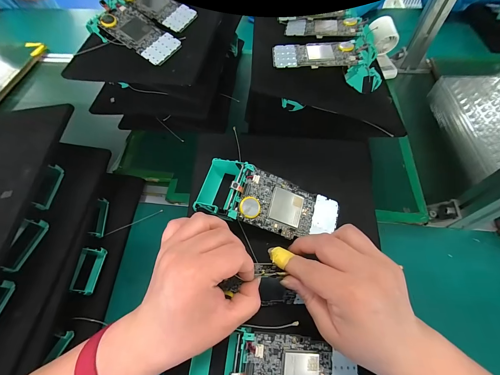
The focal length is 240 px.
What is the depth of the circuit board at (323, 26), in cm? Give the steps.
Edges: (284, 29), (362, 27)
Actual size: about 14.6 cm
Size in the image = sqrt((362 - 284)^2 + (29 - 27)^2) = 78 px
Depth = focal length * actual size / size in the image = 240 * 14.6 / 78 = 44.9 cm
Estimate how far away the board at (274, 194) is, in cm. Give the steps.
Edges: (204, 181), (337, 222)
Actual size: about 18.0 cm
Size in the image = sqrt((337 - 204)^2 + (222 - 181)^2) = 139 px
Depth = focal length * actual size / size in the image = 240 * 18.0 / 139 = 31.1 cm
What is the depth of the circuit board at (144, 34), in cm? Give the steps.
Edges: (102, 13), (168, 59)
Actual size: about 13.6 cm
Size in the image = sqrt((168 - 102)^2 + (59 - 13)^2) = 80 px
Depth = focal length * actual size / size in the image = 240 * 13.6 / 80 = 40.8 cm
